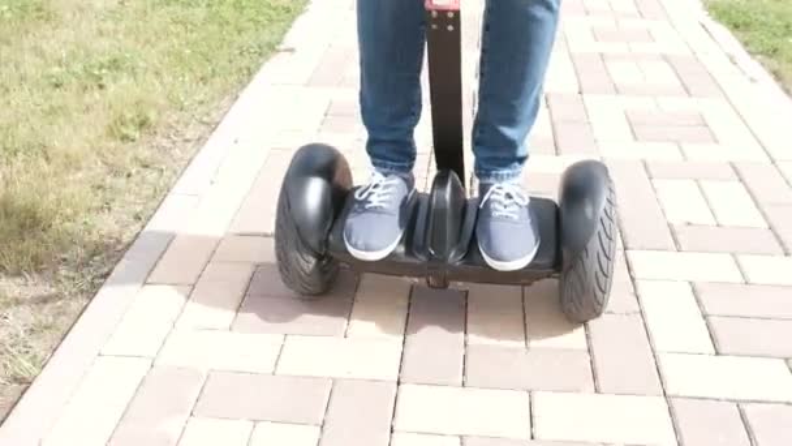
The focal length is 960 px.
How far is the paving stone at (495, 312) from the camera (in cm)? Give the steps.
Endpoints: (495, 285), (495, 345)
True size ≈ 14.2 cm
Size in the image = 345 − 285 = 60 px
Distance from the camera = focal length × true size ÷ size in the image = 960 × 14.2 ÷ 60 = 227.2 cm
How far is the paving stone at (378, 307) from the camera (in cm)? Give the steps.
Endpoints: (382, 275), (373, 338)
True size ≈ 15.2 cm
Size in the image = √((382 − 373)² + (338 − 275)²) = 64 px
Distance from the camera = focal length × true size ÷ size in the image = 960 × 15.2 ÷ 64 = 228.0 cm
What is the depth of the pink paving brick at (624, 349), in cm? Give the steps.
Endpoints: (623, 314), (623, 393)
True size ≈ 17.6 cm
Size in the image = 393 − 314 = 79 px
Distance from the camera = focal length × true size ÷ size in the image = 960 × 17.6 ÷ 79 = 213.9 cm
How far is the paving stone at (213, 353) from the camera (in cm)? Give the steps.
Endpoints: (164, 345), (279, 353)
True size ≈ 25.8 cm
Size in the image = √((279 − 164)² + (353 − 345)²) = 115 px
Distance from the camera = focal length × true size ÷ size in the image = 960 × 25.8 ÷ 115 = 215.4 cm
